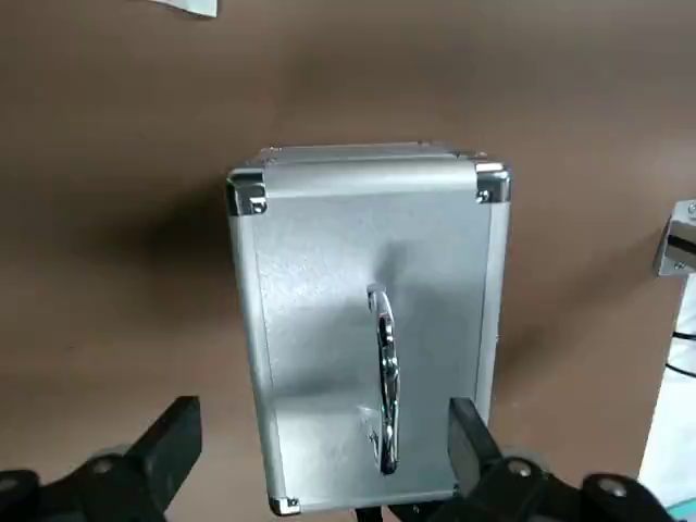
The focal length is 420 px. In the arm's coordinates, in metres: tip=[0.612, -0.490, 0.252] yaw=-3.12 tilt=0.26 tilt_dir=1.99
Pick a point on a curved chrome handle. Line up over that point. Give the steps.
Curved chrome handle: at (387, 439)
Where the gripper would land: (321, 300)
Gap right in the image ≈ 0.033 m
Gap up in the image ≈ -0.071 m
Image right, in the arm's axes = (cos(yaw), sin(yaw)) = (cos(-3.12), sin(-3.12)) = (-1.000, -0.022)
Image up, in the arm's axes = (-sin(yaw), cos(yaw)) = (0.022, -1.000)
Move = gap right × image right + gap up × image up = 0.033 × (-1.000, -0.022) + (-0.071) × (0.022, -1.000) = (-0.035, 0.070) m
Target = tip + move = (0.612, -0.490) + (-0.035, 0.070) = (0.577, -0.420) m
Length of the move = √((-0.035)² + 0.070²) = 0.078 m
Already lined up (within 0.02 m)? 0.078 ≥ 0.02, so no
